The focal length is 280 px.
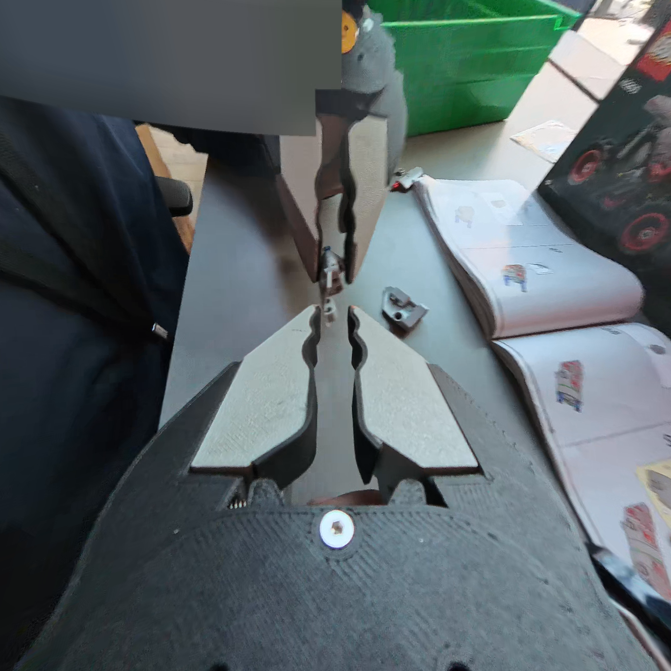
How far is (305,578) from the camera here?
0.144 feet

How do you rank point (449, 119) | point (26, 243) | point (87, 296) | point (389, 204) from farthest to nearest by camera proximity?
point (449, 119)
point (389, 204)
point (87, 296)
point (26, 243)

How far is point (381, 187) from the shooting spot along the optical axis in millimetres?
175

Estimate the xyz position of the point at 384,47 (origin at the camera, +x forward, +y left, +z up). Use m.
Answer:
(0.170, -0.029, 0.174)

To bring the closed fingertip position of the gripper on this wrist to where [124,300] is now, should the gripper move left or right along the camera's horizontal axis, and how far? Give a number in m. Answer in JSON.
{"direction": "left", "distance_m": 0.156}

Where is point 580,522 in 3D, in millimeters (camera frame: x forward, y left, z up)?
(158, -137, -105)

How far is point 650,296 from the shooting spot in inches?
9.16

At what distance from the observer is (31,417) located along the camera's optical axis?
0.153 m

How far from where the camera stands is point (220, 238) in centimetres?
24.3

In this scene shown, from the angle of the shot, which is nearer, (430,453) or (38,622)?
(430,453)

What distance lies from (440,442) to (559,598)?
3.1cm

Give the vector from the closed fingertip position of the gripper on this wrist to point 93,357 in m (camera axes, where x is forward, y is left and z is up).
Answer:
(0.035, 0.161, -0.029)

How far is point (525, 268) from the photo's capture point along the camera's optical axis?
0.228 m

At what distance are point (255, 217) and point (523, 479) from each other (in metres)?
0.269

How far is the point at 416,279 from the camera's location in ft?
0.781

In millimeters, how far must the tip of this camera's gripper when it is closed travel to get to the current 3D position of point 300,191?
73

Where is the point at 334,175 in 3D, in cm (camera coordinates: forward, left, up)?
(22.3, 0.0, 12.6)

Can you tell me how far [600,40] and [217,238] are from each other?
5.155 metres

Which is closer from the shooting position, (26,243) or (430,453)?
(430,453)

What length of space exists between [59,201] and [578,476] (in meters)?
0.347

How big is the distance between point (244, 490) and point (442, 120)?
44.5 centimetres

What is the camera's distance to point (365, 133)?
171 millimetres

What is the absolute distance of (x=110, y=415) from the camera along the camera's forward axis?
0.195 m

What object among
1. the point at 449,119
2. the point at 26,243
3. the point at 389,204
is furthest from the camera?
the point at 449,119

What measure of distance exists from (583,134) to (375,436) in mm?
366

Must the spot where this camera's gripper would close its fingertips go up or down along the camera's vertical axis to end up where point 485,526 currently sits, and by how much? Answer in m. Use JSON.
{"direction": "down", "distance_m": 0.048}

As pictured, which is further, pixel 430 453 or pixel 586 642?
pixel 430 453
